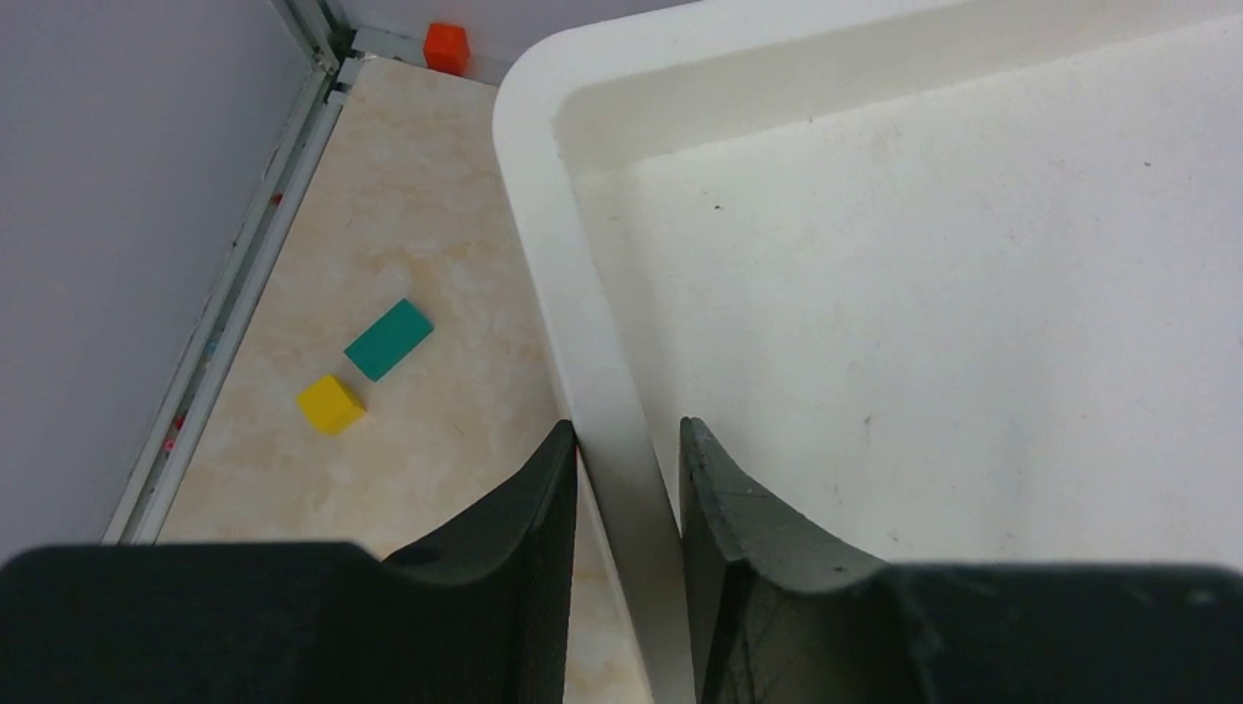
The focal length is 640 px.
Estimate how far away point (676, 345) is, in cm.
16.4
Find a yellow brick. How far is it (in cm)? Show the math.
Pixel: (330, 404)
Opposite edges: (314, 384), (345, 425)
Size in pixels = sqrt((345 - 314)^2 + (425 - 384)^2) = 51 px
Actual size: about 3.0 cm
Depth = focal length * actual size / size in pixels = 640 * 3.0 / 51 = 37.6 cm
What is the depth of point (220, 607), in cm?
3.1
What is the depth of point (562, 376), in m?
0.134
